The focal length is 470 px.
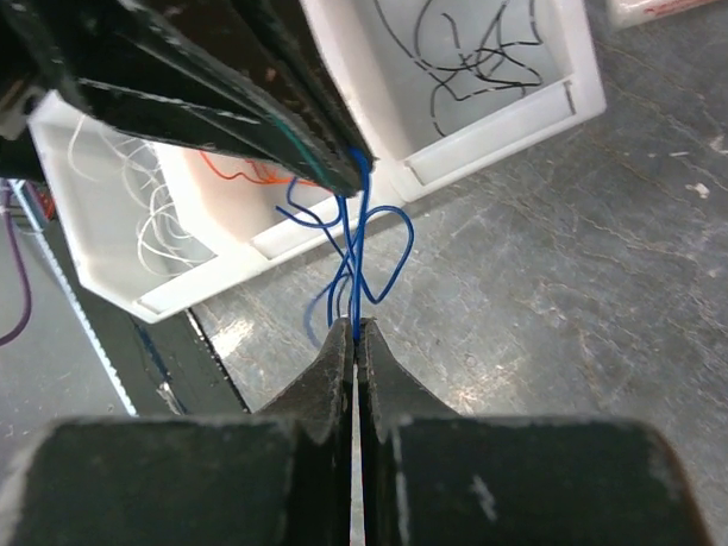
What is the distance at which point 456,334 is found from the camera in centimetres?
31.4

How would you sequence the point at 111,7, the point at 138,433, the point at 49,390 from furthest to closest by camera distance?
the point at 49,390, the point at 111,7, the point at 138,433

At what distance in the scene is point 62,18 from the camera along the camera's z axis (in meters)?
0.10

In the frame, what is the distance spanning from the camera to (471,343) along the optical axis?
31.1 cm

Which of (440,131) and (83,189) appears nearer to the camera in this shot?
(440,131)

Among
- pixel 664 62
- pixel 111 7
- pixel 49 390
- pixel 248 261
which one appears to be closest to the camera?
pixel 111 7

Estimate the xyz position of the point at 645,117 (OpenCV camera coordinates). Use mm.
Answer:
(159, -88, 260)

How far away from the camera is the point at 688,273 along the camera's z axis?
0.847 feet

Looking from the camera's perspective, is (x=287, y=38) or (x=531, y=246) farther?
(x=531, y=246)

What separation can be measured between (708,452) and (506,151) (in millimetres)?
205

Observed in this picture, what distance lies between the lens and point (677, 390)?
265 mm

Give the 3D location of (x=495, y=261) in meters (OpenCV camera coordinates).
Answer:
(0.085, -0.008, 0.300)

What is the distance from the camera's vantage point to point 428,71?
29.8 cm

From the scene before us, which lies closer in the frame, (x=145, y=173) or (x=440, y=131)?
(x=440, y=131)

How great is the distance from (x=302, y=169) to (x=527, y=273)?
0.20 m

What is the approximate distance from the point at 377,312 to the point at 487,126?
0.15 metres

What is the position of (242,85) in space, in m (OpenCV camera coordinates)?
(-0.027, -0.042, 0.104)

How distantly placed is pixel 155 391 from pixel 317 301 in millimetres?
195

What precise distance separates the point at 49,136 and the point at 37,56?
0.30 meters

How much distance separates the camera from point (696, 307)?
0.846ft

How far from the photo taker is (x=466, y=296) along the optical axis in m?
0.31

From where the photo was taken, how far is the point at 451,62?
295 millimetres

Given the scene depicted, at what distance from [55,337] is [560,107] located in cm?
51.5
